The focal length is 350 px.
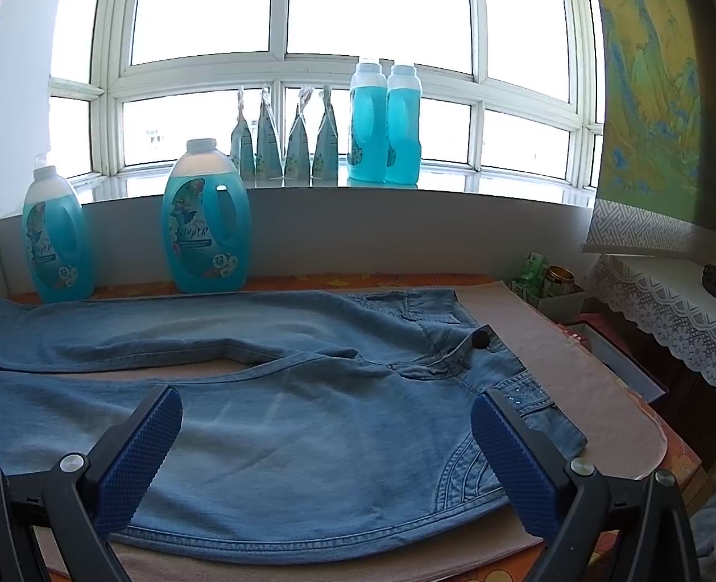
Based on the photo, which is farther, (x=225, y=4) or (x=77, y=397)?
(x=225, y=4)

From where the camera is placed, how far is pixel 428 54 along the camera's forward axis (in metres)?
1.26

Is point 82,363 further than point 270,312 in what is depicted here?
No

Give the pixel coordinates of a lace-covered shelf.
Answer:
(692,301)

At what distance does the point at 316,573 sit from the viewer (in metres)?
0.19

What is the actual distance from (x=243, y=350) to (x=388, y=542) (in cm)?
28.8

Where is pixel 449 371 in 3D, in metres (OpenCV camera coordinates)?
(0.114, 0.098, 0.414)

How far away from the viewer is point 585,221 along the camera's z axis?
82.0 centimetres

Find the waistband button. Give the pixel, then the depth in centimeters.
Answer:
(480,338), 42.9 centimeters

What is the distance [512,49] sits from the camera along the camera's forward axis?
51.74 inches

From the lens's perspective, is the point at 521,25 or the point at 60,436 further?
the point at 521,25

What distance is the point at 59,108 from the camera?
28.52 inches

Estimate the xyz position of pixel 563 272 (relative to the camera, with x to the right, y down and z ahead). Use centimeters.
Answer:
(51.4, -4.5, 76.3)

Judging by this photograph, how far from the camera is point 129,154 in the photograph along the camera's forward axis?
3.696ft

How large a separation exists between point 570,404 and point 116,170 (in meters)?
1.55

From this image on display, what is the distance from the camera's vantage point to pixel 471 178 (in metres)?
1.40

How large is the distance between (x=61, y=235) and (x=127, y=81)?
0.95m

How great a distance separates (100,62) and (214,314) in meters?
1.26

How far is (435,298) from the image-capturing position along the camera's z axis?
0.60 meters
